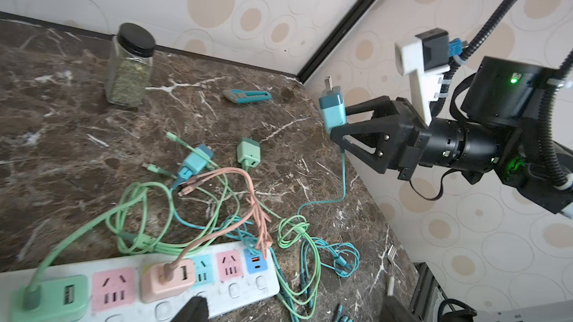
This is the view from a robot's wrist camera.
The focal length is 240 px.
Prompt: Which direction should the loose green plug at x=248, y=152 be pushed, toward the camera or away from the camera, so it ends up the same distance from the lens as the pink plug at x=167, y=278?
Response: Toward the camera

Prompt: If this were one lens of a stereo pair, which would show the smaller disparity between left and right images: the loose green plug at x=248, y=152 or the pink plug at x=167, y=278?
Response: The loose green plug

Prompt: Drag the loose blue plug at x=195, y=162 horizontally toward the nearest side edge of the frame. Which of its sides is at the front, right or left?
Response: Left

Prompt: Suppose the right side of the image were blacked out. Would the pink plug at x=167, y=278 be hidden?
Response: No

Prompt: If you swept your eyes up from the bottom edge of the picture, which of the pink plug at x=167, y=278 or the loose blue plug at x=195, y=162 would you come to first?
Response: The pink plug

